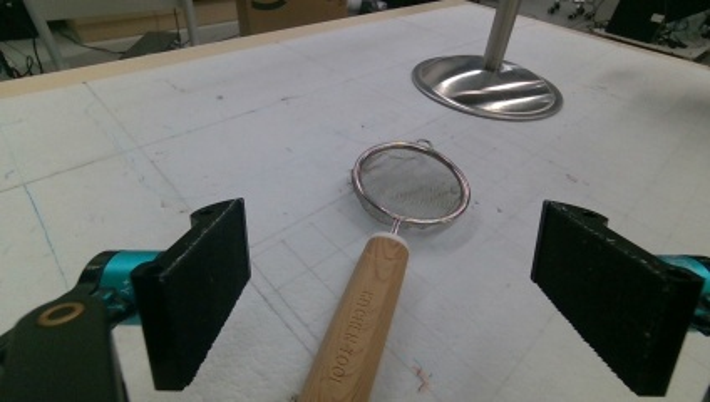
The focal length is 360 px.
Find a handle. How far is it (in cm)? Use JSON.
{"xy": [344, 369], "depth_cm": 13.1}
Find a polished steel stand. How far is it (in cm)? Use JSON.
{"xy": [484, 86], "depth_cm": 34.9}
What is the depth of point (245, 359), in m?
0.14
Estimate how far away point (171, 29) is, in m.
2.09
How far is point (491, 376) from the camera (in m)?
0.15
